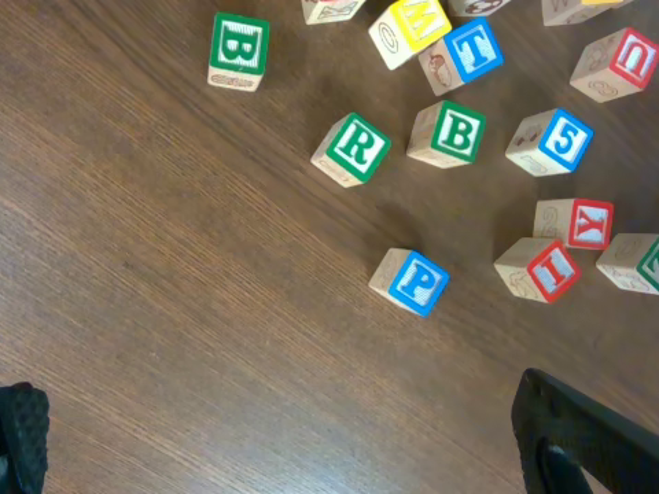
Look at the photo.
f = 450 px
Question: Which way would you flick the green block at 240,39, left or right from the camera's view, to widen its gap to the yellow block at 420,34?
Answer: left

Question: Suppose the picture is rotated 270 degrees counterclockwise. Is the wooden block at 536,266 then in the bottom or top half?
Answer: bottom

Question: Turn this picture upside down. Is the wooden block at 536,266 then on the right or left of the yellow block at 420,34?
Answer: left

